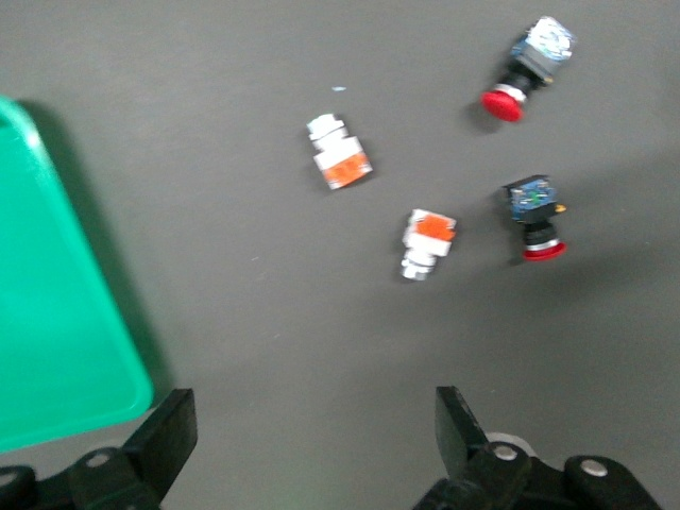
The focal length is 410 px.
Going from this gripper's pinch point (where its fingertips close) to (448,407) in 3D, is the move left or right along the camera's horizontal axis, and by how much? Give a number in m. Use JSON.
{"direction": "right", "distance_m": 0.044}

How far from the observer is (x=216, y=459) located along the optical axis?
478 mm

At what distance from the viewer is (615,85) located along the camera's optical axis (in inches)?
14.48

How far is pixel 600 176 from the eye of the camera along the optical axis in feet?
1.279

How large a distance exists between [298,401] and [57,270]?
0.283 meters

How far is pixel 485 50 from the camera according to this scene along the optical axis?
36.1cm

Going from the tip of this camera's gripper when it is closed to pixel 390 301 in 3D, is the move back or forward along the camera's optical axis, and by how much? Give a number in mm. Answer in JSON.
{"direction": "forward", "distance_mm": 261}

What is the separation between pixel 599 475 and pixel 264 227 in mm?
349

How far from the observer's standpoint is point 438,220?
1.241ft

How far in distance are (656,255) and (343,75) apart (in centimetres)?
35.6

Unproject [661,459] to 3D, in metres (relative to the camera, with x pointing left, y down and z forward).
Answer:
(-0.372, 0.234, 0.478)

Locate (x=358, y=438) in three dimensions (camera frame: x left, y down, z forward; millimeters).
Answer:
(-18, 205, 471)

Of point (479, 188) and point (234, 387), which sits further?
point (234, 387)

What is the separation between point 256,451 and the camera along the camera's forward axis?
0.475 meters

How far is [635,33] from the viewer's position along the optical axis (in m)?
0.356

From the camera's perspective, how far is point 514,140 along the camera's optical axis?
1.252ft

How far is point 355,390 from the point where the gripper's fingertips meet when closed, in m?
0.302

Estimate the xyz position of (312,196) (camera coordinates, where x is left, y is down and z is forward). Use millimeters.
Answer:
(29, -61, 396)

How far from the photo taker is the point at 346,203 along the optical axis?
0.398m

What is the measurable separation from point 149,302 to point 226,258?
9.6 cm

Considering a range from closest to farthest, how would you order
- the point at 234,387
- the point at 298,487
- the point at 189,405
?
the point at 189,405, the point at 234,387, the point at 298,487

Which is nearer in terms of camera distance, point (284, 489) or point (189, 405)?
point (189, 405)

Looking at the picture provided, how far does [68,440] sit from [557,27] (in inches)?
25.55

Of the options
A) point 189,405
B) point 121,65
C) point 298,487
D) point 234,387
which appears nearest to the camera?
point 189,405

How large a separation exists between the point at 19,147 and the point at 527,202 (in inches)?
18.55

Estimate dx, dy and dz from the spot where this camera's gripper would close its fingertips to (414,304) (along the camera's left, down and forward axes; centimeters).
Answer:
(-8.4, -1.6, 26.2)
